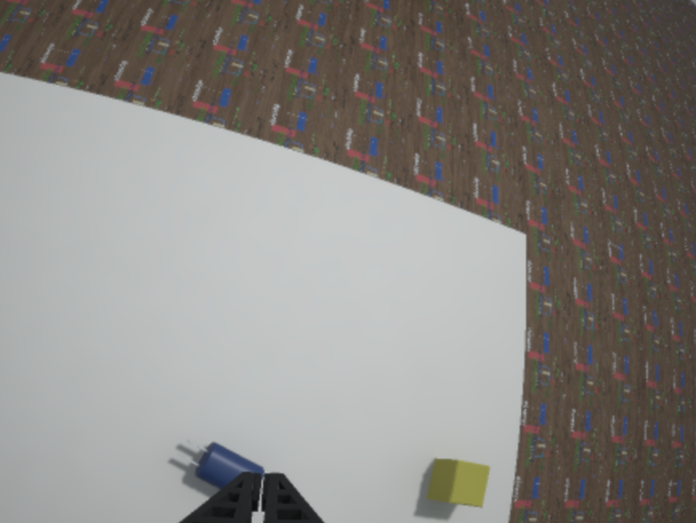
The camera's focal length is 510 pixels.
Depth to point (199,93), please. In feet, please. A rough figure will do. Write numbers in words.
Answer:
four feet
How far does the plug at (222,466) lie from the point of view of this shot? In feet, please. A rough figure will do. Write numbers in words.
Answer:
one foot
Any idea how far the plug at (222,466) is from point (244,52)? In feet, please. A rough figure will do. Write numbers in words.
Answer:
four feet
Please compare point (244,52) and the block at (457,482) and say which is nearer to the camera.
Answer:
the block at (457,482)
From this vantage point, how far off is point (651,239)? In feet, please. A rough figure will do. Write numbers in words.
Answer:
seven feet
